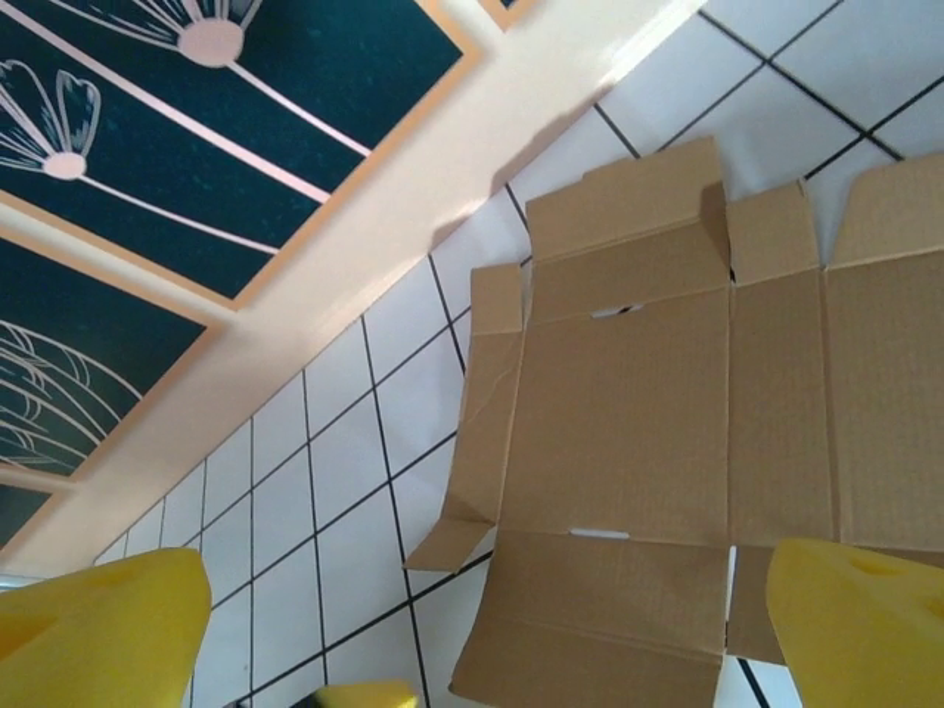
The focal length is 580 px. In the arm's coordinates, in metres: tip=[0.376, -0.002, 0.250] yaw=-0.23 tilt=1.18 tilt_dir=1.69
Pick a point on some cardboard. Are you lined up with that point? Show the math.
Cardboard: pixel (676, 413)
Going straight down, the gripper lands at: (844, 676)
Gap right in the picture ~ -0.042 m
Gap up in the picture ~ 0.137 m
Picture right, in the arm's axes = (cos(yaw), sin(yaw)) = (cos(-0.23), sin(-0.23)) = (0.974, -0.228)
Picture up, in the arm's axes = (-sin(yaw), cos(yaw)) = (0.228, 0.974)
Move = gap right * picture right + gap up * picture up = -0.042 * (0.974, -0.228) + 0.137 * (0.228, 0.974) = (-0.010, 0.143) m
New position = tip + move = (0.376, -0.002) + (-0.010, 0.143) = (0.366, 0.141) m
Length of the move = sqrt((-0.010)**2 + 0.143**2) = 0.143 m
Lined up (within 0.02 m)? 0.143 >= 0.02, so no
